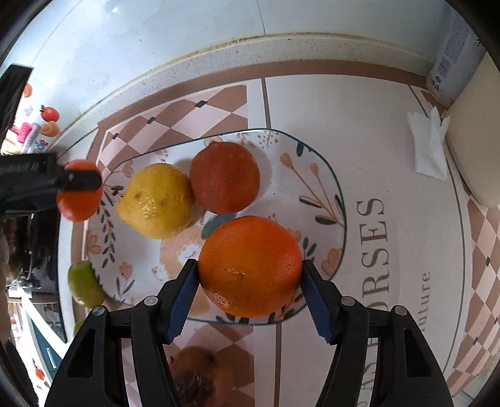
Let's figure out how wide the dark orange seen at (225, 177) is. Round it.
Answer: ~5 cm.
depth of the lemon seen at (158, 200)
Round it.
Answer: ~13 cm.
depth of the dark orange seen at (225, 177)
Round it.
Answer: ~12 cm.
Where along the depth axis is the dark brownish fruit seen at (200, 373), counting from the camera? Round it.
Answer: ~10 cm.
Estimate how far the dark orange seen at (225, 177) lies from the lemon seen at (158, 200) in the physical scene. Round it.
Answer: ~5 cm.
